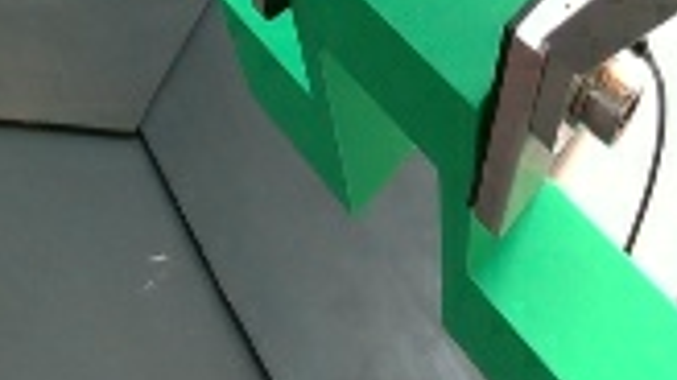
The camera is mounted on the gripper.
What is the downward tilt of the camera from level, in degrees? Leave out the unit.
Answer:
24
